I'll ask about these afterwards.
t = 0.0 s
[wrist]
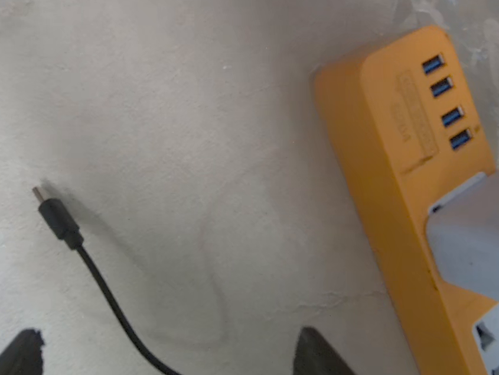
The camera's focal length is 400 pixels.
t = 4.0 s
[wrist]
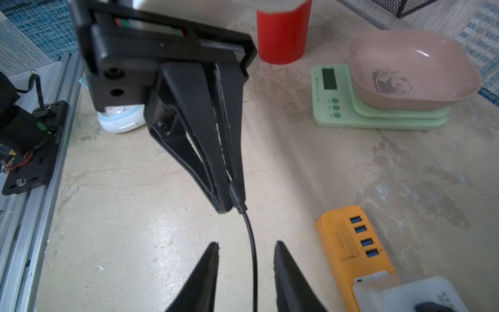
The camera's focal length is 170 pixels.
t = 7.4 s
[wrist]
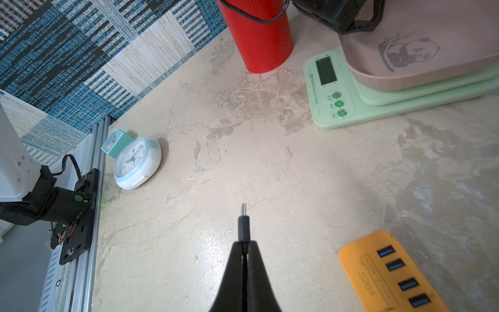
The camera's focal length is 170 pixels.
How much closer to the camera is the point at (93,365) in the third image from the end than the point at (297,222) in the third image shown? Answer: 0.056 metres
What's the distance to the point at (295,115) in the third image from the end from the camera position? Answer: 0.187 metres
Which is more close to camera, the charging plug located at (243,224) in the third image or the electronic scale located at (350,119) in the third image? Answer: the charging plug
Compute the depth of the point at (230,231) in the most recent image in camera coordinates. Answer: 0.240 metres
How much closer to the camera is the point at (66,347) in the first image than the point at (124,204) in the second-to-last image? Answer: 0.120 metres
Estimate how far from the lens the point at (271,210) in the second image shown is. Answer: 0.241 metres
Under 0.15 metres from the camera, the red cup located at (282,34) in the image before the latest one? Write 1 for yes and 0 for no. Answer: 0
